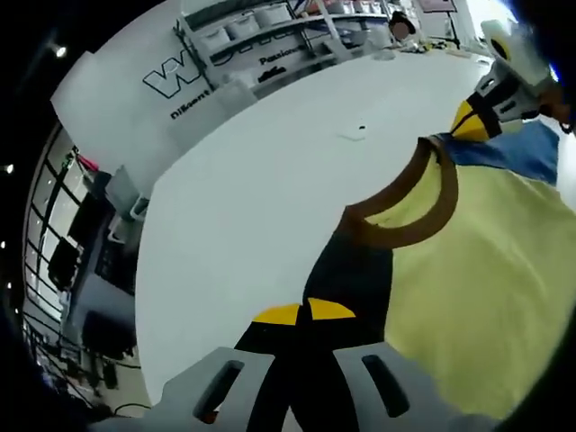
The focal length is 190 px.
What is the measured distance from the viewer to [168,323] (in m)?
0.24

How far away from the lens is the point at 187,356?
0.617 ft

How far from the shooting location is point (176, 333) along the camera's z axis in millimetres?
222
